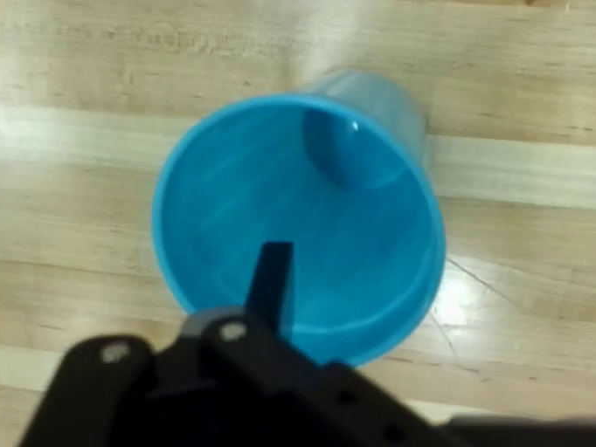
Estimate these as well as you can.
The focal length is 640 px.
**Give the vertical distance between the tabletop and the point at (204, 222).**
Approx. 3.8 inches

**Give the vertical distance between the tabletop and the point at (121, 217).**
Approx. 0.0 inches

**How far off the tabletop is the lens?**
Approx. 10.3 inches

